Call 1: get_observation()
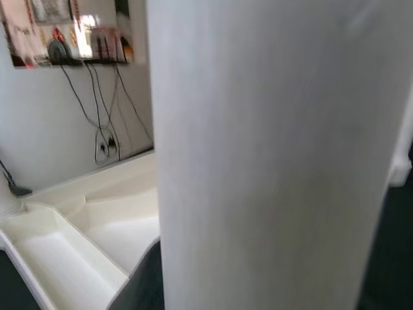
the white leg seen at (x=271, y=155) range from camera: 6.3cm.
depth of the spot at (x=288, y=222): 7.0cm.
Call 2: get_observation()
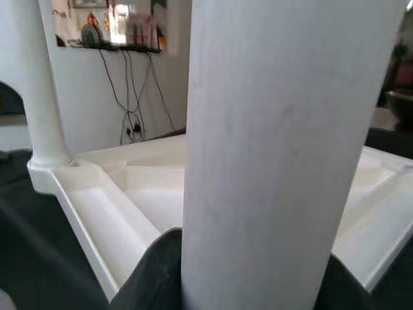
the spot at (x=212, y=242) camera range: 5.9cm.
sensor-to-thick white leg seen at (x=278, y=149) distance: 5.5cm.
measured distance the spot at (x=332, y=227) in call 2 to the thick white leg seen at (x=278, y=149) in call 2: 2.4cm.
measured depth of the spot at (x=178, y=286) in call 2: 6.4cm.
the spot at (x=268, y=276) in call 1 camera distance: 7.5cm.
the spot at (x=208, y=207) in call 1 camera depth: 7.2cm.
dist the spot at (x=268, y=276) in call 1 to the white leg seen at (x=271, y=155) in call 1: 3.7cm.
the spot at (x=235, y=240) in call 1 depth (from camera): 7.2cm.
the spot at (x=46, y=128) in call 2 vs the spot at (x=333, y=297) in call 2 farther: The spot at (x=46, y=128) in call 2.
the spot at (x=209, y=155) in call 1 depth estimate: 6.7cm.
